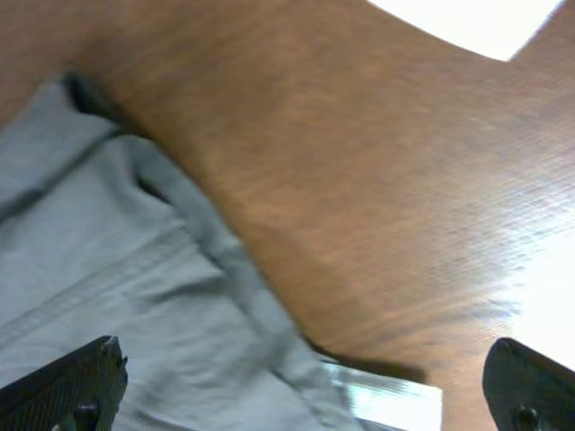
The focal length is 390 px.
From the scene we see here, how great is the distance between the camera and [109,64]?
0.19m

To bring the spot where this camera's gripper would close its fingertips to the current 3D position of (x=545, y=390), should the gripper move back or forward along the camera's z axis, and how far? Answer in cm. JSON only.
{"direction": "back", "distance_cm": 2.5}

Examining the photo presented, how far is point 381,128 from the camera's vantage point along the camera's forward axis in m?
0.18

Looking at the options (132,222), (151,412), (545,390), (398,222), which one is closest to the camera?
(545,390)

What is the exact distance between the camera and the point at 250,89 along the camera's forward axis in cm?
18.2

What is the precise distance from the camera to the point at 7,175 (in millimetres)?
212

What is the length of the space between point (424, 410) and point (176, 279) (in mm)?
158

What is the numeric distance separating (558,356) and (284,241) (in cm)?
15.6

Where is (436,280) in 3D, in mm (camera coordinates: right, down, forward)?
(76, 33, 194)

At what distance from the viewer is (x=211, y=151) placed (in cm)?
19.2

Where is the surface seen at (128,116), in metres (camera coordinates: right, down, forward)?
(-0.078, -0.049, 0.193)

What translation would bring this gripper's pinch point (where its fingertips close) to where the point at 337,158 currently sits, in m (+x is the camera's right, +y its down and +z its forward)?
(0.020, -0.062, 0.090)

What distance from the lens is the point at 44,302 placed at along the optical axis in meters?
0.23

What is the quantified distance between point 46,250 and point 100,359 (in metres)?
0.17

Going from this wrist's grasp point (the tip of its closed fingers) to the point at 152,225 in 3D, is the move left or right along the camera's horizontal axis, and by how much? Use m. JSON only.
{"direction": "left", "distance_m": 0.075}

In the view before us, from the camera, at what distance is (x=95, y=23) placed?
0.18 meters

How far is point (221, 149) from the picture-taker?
192mm

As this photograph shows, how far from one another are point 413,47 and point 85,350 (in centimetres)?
16.4

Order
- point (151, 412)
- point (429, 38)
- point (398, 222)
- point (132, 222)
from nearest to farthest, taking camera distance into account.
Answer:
point (429, 38), point (398, 222), point (132, 222), point (151, 412)

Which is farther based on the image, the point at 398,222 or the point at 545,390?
the point at 398,222

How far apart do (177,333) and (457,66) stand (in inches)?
7.85

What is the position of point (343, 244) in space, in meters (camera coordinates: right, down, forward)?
(0.028, 0.015, 0.196)

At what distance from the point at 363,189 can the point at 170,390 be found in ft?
0.55

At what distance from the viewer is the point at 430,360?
8.17 inches

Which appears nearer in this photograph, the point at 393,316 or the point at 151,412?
the point at 393,316

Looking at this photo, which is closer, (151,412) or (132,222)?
(132,222)

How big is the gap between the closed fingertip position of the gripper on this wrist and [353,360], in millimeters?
132
